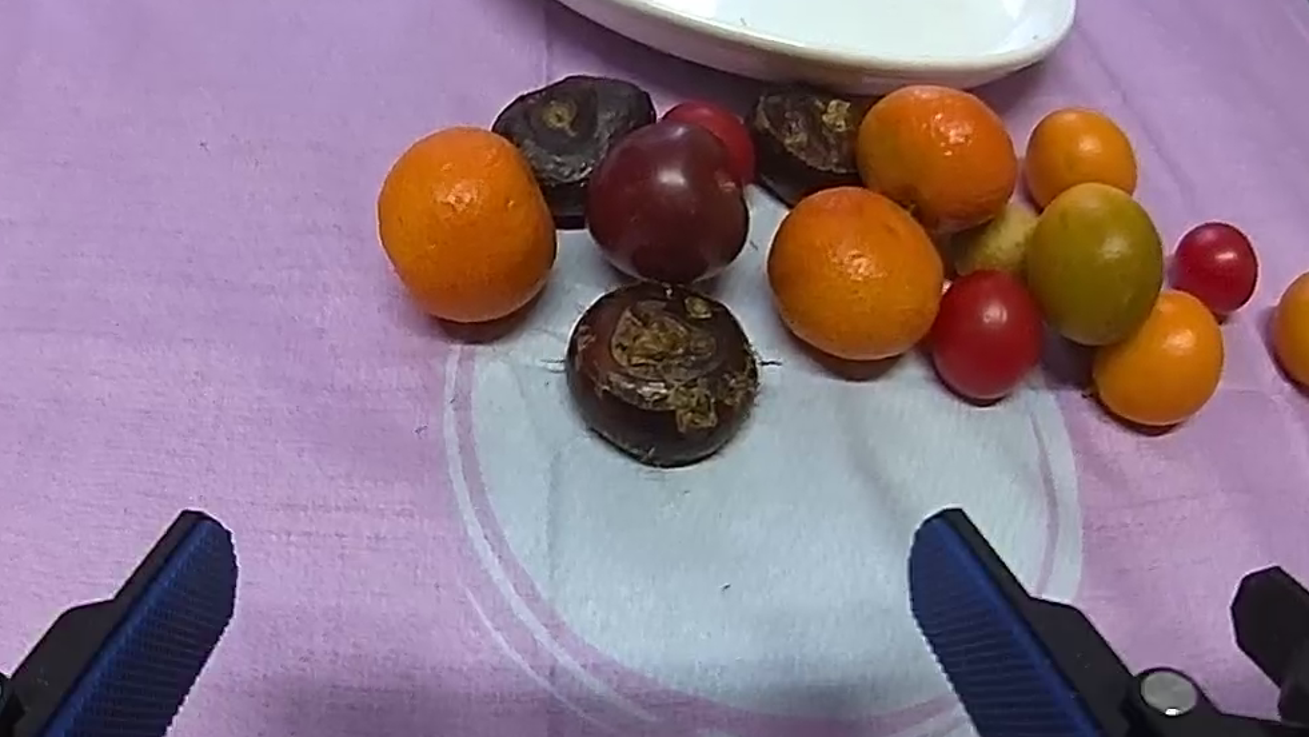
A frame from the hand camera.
Input: How wide does the hand have to open to take the dark red plum located at (x=667, y=202)? I need it in inches. Format: JSON
Output: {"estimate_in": 1.5}
Input: How broad is the mandarin located at (x=467, y=224)? I need it in inches. Format: JSON
Output: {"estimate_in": 1.5}
Input: Which is further into the scene, the white oval plate located at (x=1012, y=55) or the mandarin located at (x=467, y=224)? Format: JSON
Output: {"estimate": "white oval plate"}
Input: Find the depth of the dark red plum located at (x=667, y=202). I need it in inches. Format: JSON
Output: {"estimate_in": 7.2}
